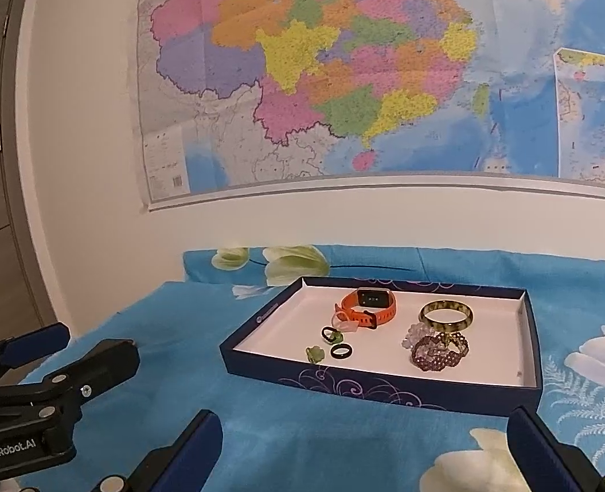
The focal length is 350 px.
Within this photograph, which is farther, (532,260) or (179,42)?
(179,42)

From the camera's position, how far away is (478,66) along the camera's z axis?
38.8 centimetres

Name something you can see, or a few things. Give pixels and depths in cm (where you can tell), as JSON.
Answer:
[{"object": "green-yellow bangle", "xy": [447, 316]}, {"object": "purple bead bracelet", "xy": [440, 355]}, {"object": "dark blue shallow box", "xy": [384, 385], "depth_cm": 25.6}, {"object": "black ring", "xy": [341, 352]}, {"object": "orange watch", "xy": [368, 308]}]

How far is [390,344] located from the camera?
1.124 ft

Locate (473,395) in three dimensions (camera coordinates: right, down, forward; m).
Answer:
(0.126, 0.109, 0.221)

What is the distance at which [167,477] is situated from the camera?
67mm

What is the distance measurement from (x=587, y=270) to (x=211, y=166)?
0.642m

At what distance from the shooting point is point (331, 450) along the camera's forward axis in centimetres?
22.3

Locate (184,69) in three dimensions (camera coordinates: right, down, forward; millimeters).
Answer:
(-242, -354, 607)

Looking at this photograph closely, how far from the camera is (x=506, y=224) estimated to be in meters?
0.431

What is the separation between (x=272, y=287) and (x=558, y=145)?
1.536ft

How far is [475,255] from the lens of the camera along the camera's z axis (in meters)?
0.451

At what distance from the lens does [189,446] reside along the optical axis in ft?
0.266

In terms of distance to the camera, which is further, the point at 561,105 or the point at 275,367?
the point at 561,105

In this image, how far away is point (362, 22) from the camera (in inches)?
17.32

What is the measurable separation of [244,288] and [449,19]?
1.677 feet

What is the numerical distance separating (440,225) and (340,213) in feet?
0.506

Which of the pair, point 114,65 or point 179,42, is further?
point 114,65
